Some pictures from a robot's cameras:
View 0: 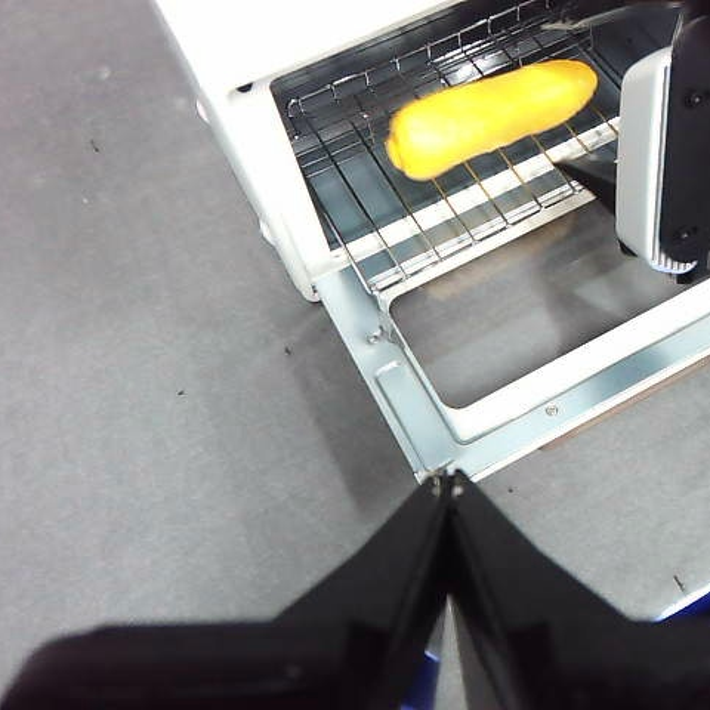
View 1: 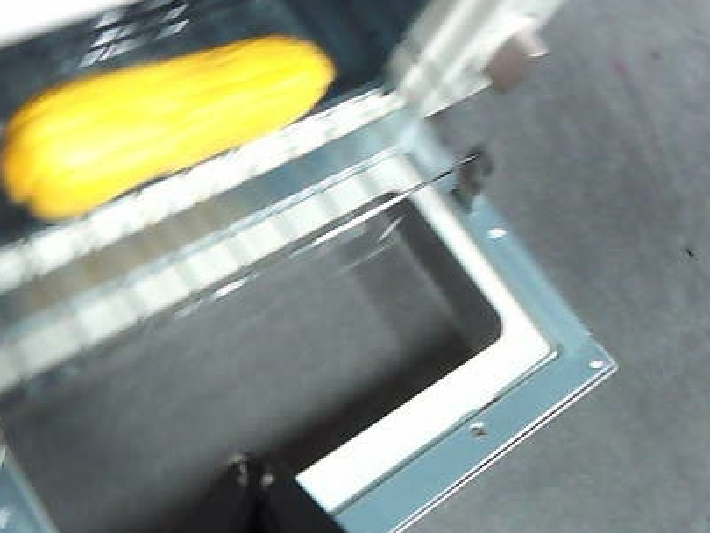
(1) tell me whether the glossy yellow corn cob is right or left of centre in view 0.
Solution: right
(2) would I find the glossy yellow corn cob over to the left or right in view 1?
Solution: left
